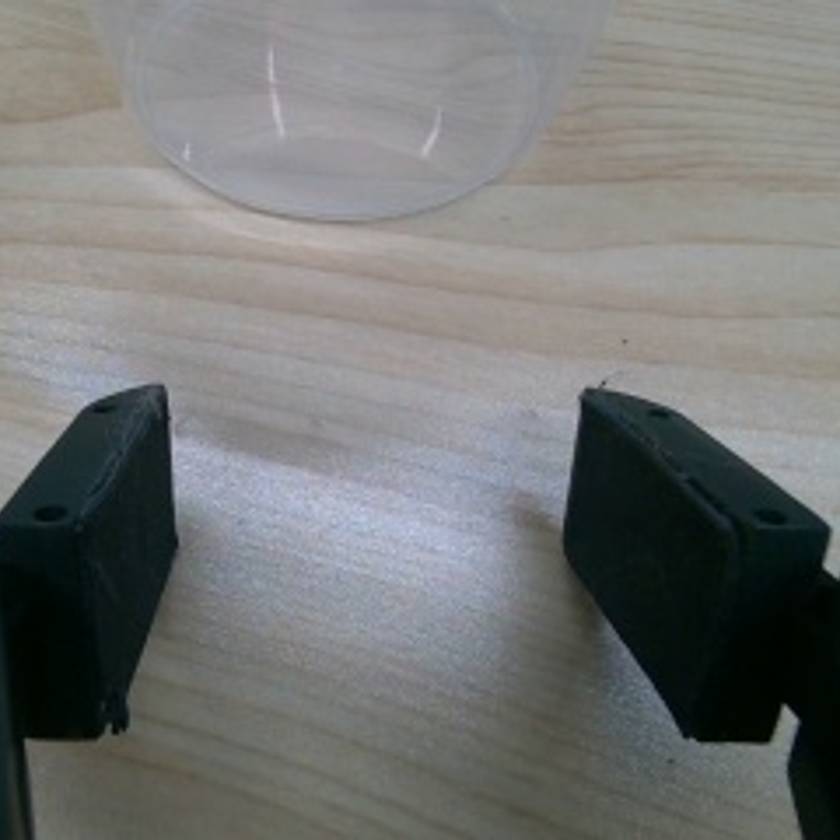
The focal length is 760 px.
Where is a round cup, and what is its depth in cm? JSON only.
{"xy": [344, 110], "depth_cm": 15.2}
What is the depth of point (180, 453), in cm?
11.5
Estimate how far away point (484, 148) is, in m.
0.15
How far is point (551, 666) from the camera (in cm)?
10.0
